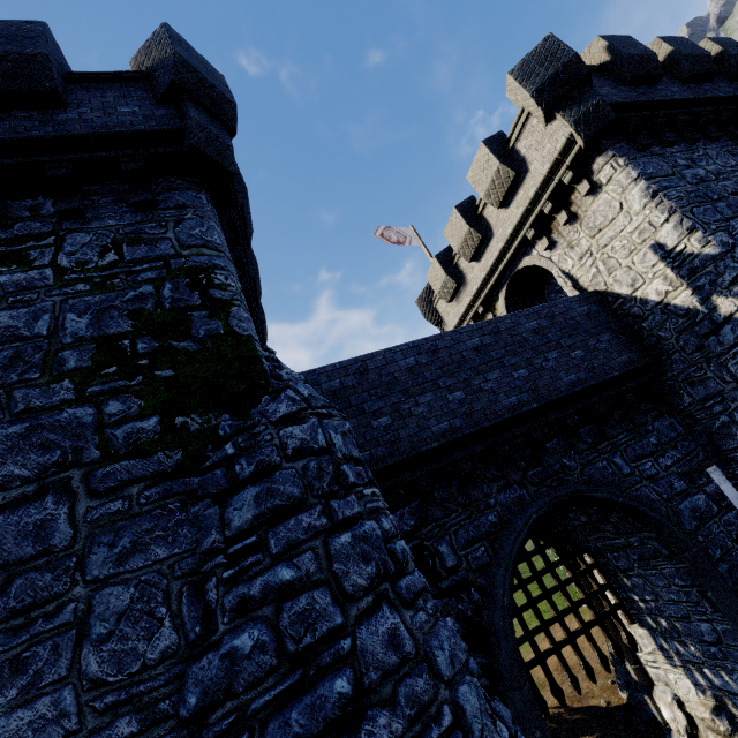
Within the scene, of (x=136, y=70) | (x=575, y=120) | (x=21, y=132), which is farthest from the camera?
(x=575, y=120)

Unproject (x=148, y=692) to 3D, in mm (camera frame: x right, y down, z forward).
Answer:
(-1912, 2801, 3195)

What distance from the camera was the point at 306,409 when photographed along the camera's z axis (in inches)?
190

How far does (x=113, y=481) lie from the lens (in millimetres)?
3959

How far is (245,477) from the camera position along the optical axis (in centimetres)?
409

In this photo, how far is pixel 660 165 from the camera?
9.44 meters

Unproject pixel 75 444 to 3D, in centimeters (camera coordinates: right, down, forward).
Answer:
(-324, 83, 408)

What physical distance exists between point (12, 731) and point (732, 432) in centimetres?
1301

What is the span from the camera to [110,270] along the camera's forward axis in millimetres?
5281

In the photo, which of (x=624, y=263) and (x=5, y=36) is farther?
(x=624, y=263)

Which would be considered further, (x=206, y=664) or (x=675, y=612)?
(x=675, y=612)

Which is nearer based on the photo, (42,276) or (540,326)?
(42,276)

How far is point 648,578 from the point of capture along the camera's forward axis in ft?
29.9

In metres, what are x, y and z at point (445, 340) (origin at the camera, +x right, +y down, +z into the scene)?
(1.90, -0.70, 9.12)

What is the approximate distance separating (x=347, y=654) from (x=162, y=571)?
1961 mm

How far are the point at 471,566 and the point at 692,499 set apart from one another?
5.77m

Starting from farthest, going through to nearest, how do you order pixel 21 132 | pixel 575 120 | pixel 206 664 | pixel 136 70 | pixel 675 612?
pixel 575 120 → pixel 675 612 → pixel 136 70 → pixel 21 132 → pixel 206 664

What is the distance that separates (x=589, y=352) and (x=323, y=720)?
31.7 feet

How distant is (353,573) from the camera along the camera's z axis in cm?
370

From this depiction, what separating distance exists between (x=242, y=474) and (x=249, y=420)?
69cm

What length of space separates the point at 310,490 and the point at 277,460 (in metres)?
0.52

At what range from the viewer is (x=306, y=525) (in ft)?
12.8

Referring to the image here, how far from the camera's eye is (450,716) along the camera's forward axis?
3238 mm
